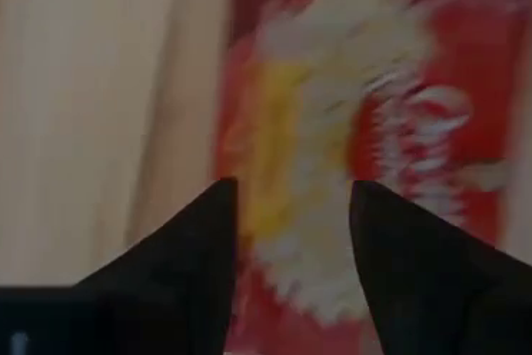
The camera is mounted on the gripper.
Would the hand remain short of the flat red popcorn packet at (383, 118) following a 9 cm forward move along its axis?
no
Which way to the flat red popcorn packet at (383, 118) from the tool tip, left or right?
Right for the flat red popcorn packet at (383, 118).
